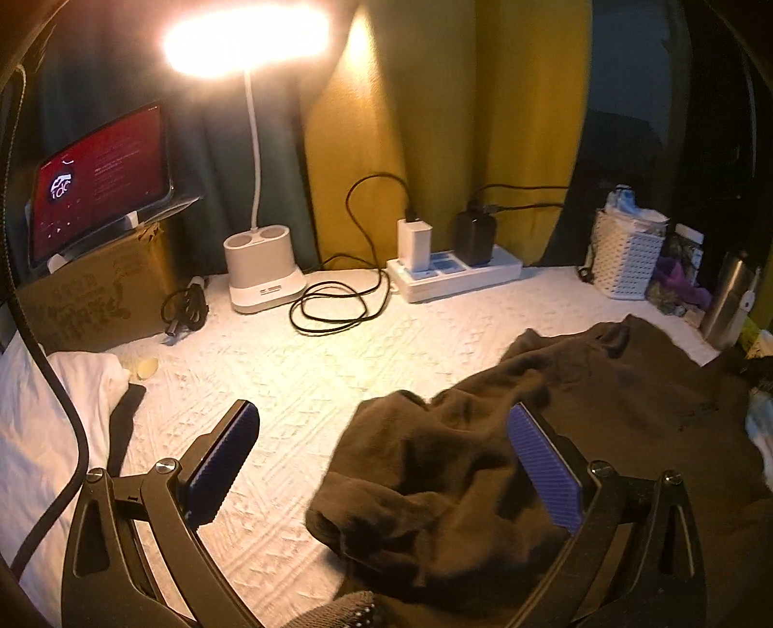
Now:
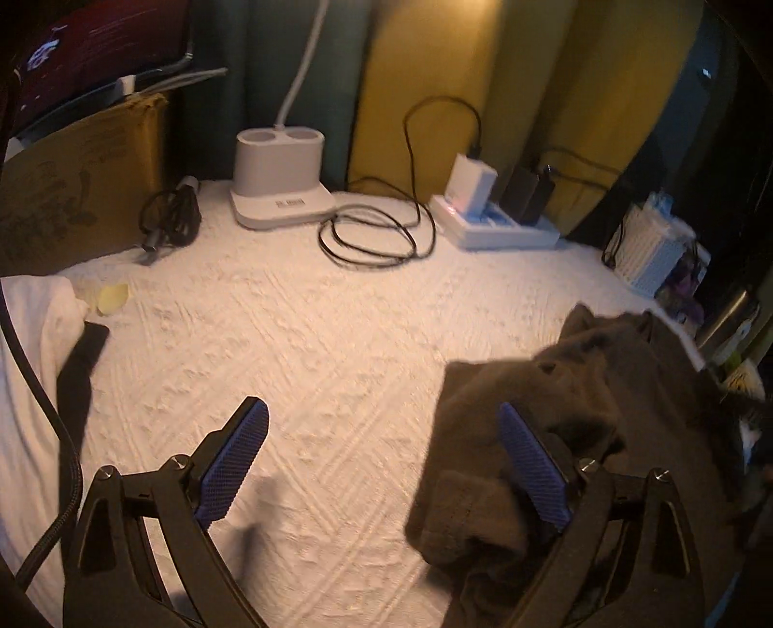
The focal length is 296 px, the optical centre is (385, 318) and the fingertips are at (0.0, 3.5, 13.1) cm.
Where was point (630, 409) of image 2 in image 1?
[582, 423]
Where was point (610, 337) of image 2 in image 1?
[548, 356]
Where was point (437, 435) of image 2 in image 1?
[337, 449]
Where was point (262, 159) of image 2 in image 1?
[244, 258]
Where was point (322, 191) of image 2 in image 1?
[297, 275]
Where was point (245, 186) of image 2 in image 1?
[237, 280]
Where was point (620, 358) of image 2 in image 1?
[567, 374]
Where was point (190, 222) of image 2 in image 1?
[200, 311]
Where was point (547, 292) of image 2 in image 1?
[496, 325]
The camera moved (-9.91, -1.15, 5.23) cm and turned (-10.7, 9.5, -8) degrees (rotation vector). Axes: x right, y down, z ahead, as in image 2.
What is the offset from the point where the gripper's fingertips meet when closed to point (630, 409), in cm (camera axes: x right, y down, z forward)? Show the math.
Match in image 1: (582, 423)
Lens distortion: too large to triangulate
Depth by eye ~ 18.0 cm
Right of the camera ~ 21.1 cm
Down from the camera ~ 7.8 cm
Offset = (right, down, depth) - fingertips = (21.1, 7.8, 18.0) - (0.0, 3.5, 13.1) = (21.1, 4.3, 4.9) cm
Between the fingers? no
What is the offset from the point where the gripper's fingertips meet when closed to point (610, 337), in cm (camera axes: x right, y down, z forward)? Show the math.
Match in image 1: (548, 356)
Lens distortion: too large to triangulate
Depth by eye ~ 21.3 cm
Right of the camera ~ 20.7 cm
Down from the camera ~ 1.8 cm
Offset = (right, down, depth) - fingertips = (20.7, 1.8, 21.3) - (0.0, 3.5, 13.1) = (20.7, -1.7, 8.2) cm
Between the fingers? no
